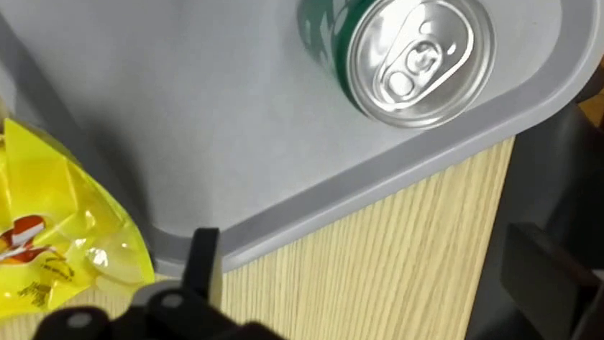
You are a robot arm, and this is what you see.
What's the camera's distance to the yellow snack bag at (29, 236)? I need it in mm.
The depth is 257 mm.
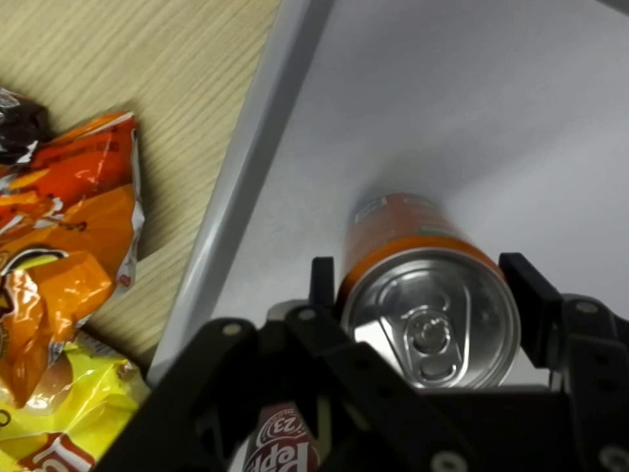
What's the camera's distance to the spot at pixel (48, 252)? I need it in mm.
The depth is 202 mm.
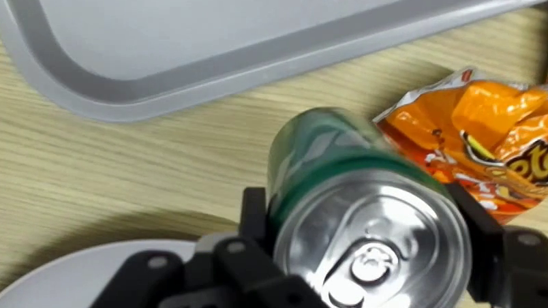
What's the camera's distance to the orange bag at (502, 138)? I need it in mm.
The depth is 255 mm.
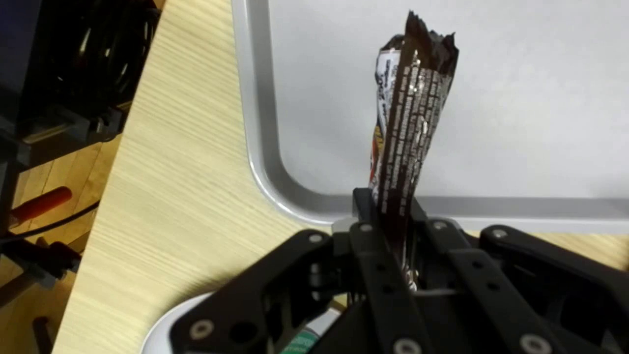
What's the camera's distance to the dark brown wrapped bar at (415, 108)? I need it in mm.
The depth is 132 mm.
